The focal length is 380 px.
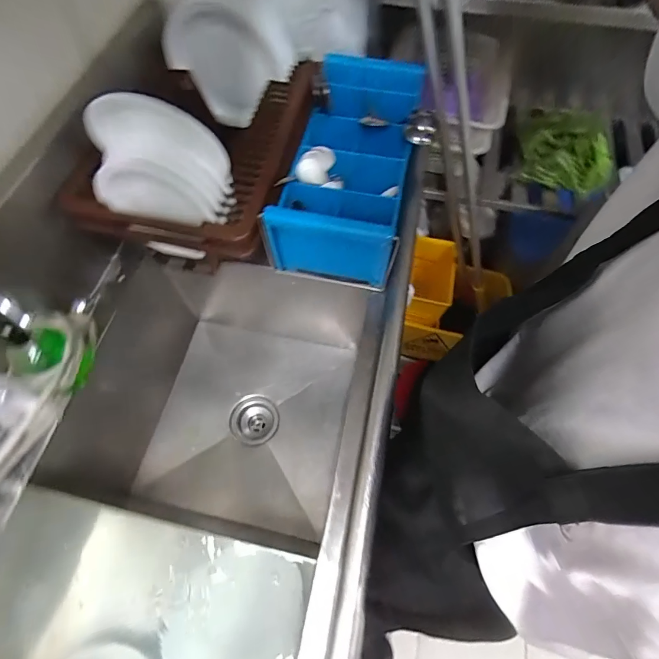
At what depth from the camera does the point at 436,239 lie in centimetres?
117.8

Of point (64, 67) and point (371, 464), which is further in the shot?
point (64, 67)

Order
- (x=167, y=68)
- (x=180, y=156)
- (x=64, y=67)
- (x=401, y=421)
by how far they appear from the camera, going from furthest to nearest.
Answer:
(x=64, y=67)
(x=167, y=68)
(x=180, y=156)
(x=401, y=421)

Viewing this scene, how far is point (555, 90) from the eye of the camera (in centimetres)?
115.1

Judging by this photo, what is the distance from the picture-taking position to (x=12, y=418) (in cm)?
53.8

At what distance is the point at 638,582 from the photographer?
15.3 cm

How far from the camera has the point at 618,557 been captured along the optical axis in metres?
0.165

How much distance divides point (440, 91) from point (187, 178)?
1.832ft

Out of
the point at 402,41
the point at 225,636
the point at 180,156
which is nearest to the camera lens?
the point at 180,156

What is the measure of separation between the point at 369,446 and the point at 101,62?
2.610 ft

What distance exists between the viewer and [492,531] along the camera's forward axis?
11.22 inches

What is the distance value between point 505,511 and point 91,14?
1.080 m

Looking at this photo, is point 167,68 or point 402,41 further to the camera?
point 402,41

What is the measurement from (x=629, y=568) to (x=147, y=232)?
0.683 metres

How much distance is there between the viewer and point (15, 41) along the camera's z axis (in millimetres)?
752

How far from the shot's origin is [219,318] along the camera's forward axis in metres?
1.005

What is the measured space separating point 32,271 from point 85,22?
52.4 centimetres

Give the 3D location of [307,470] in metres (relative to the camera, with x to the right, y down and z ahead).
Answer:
(-0.050, 0.327, 0.876)

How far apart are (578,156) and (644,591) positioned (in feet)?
3.872

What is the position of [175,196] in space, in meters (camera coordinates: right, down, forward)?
(-0.233, -0.200, 0.571)

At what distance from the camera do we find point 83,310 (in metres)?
0.637

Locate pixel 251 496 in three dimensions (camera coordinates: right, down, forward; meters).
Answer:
(-0.190, 0.406, 0.918)

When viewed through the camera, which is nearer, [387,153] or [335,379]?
[387,153]
